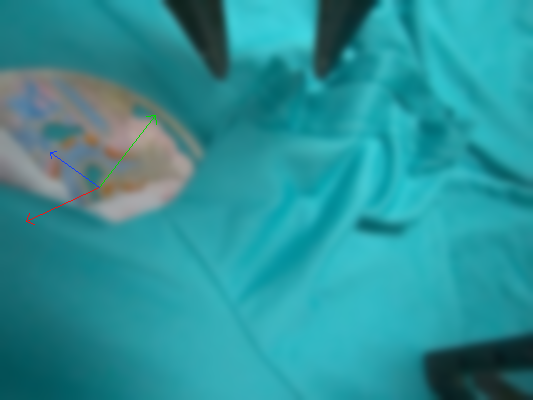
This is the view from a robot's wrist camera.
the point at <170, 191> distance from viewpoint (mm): 99
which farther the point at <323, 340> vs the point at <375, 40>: point at <375, 40>
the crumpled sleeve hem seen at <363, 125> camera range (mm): 105
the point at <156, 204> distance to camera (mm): 97
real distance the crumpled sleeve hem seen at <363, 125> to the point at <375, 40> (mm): 57
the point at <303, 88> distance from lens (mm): 102
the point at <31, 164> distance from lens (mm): 89
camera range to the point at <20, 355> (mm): 77
